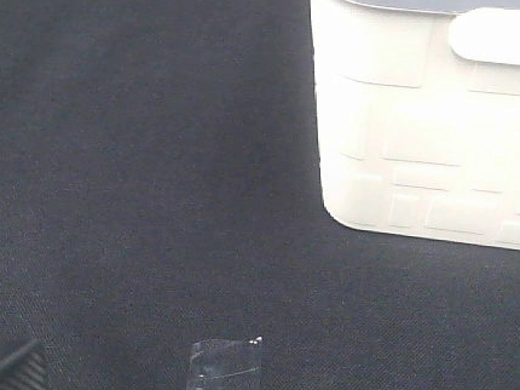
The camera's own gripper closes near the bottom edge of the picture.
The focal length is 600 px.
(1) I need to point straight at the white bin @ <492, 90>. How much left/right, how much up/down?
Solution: 10.8 cm to the right, 2.8 cm up
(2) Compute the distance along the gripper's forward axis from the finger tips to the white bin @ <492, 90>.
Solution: 20.1 cm
